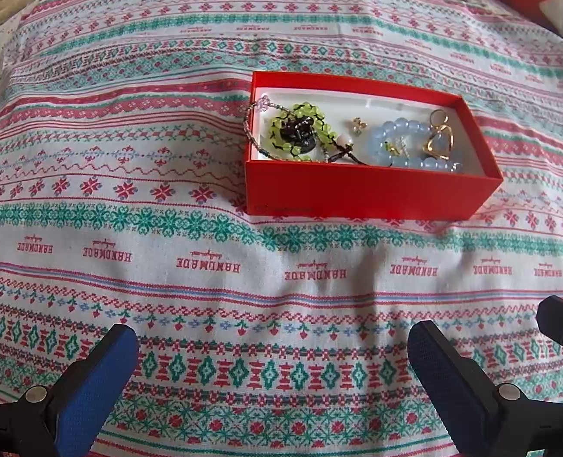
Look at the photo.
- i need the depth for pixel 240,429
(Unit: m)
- 0.150 metres.
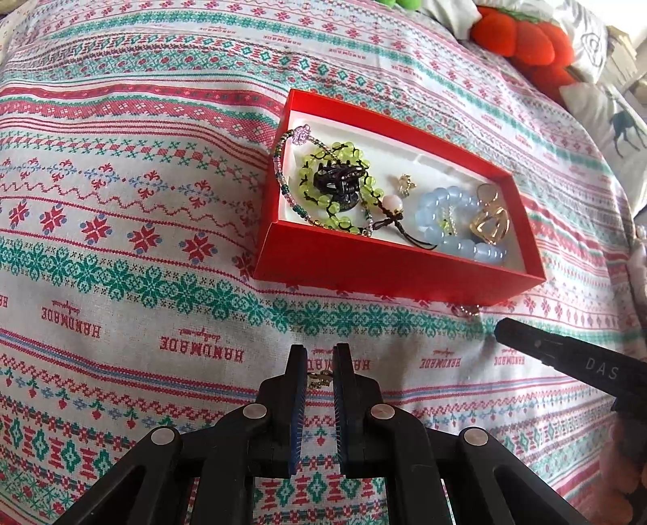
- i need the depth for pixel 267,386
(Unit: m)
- 0.091 metres.
